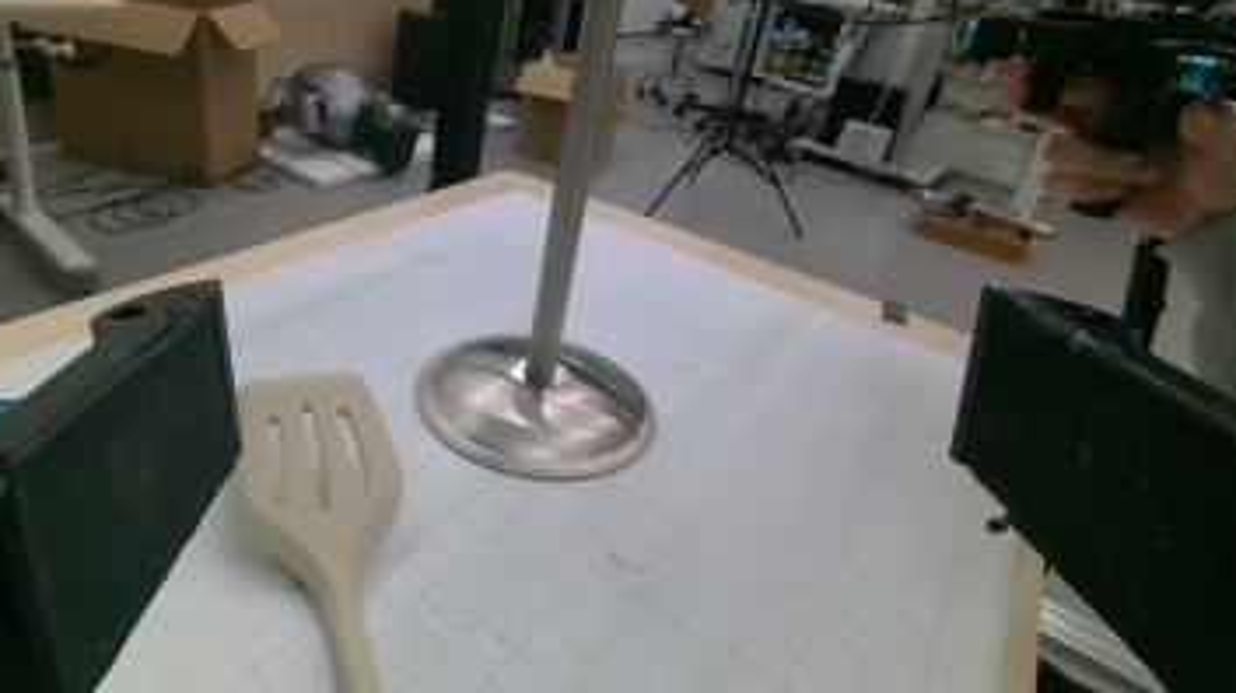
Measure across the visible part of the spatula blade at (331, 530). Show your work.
Real size ≈ 6.4 cm
Endpoints: (241, 525), (388, 534)
Size in the image = √((388 − 241)² + (534 − 525)²) = 147 px
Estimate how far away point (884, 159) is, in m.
3.523
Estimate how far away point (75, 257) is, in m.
1.691
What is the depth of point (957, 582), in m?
0.383
